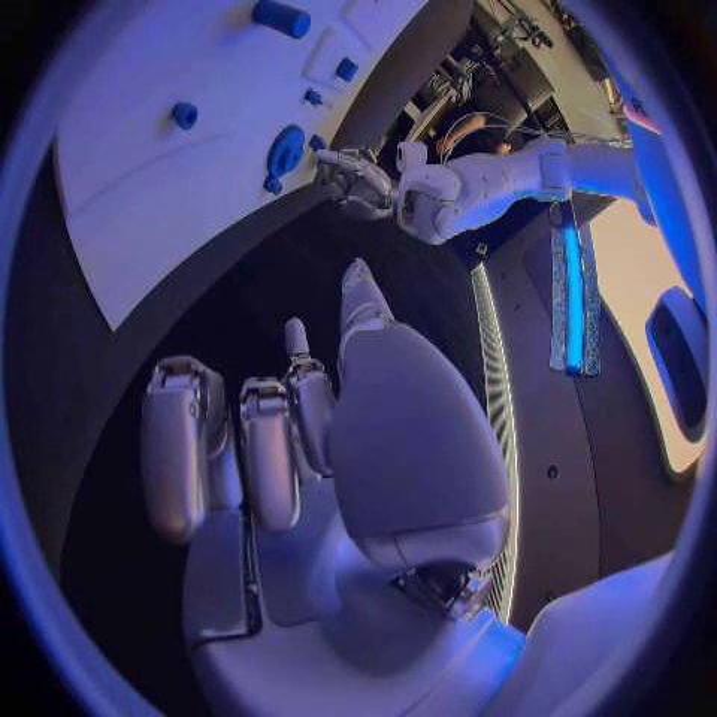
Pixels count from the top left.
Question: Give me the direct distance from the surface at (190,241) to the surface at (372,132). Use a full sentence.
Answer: distance from the surface at (190,241) to the surface at (372,132) is roughly 0.530 metres

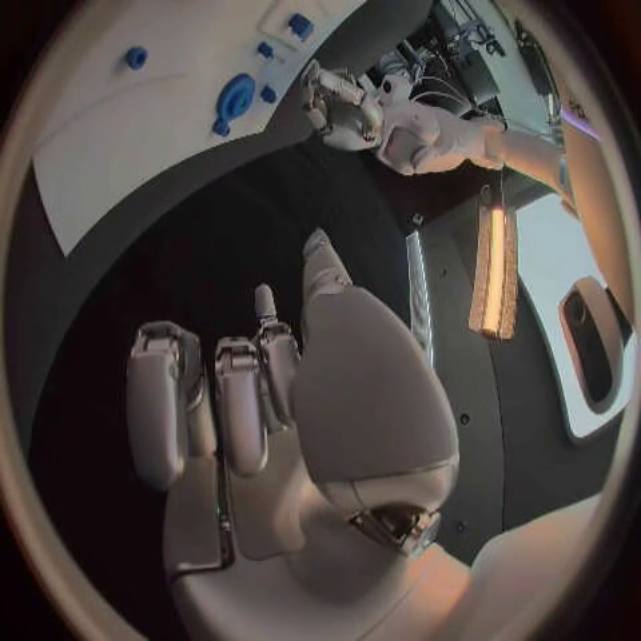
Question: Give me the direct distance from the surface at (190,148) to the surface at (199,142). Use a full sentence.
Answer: distance from the surface at (190,148) to the surface at (199,142) is roughly 0.017 metres

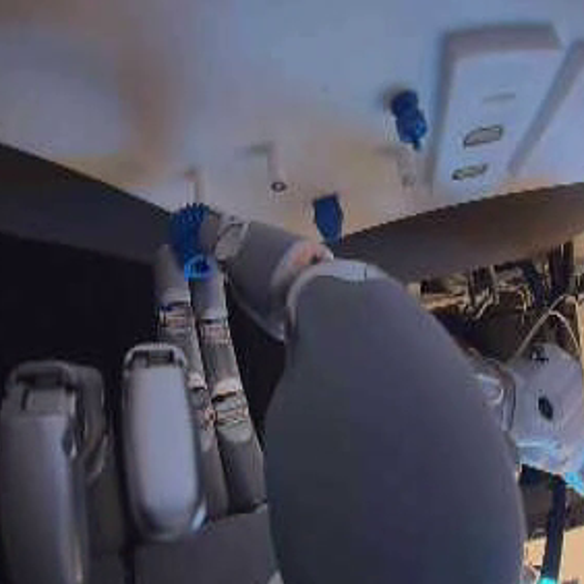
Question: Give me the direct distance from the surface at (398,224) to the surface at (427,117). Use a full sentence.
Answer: distance from the surface at (398,224) to the surface at (427,117) is roughly 0.142 metres

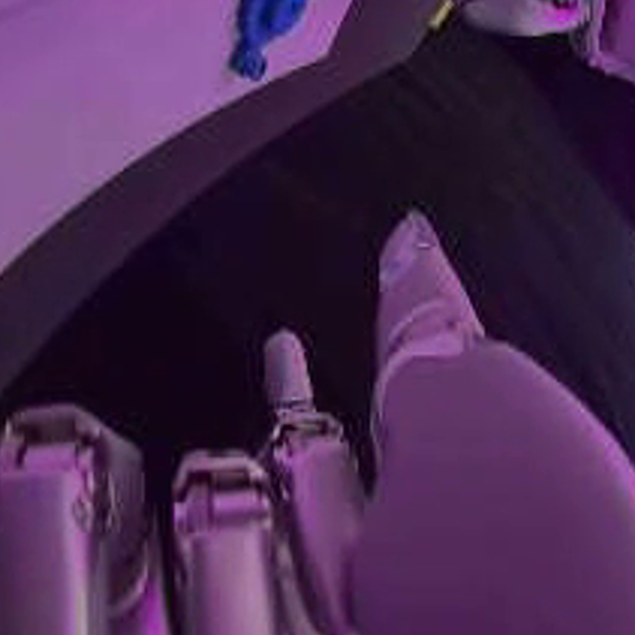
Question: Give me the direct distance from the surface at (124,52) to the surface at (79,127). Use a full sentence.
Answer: distance from the surface at (124,52) to the surface at (79,127) is roughly 0.037 metres

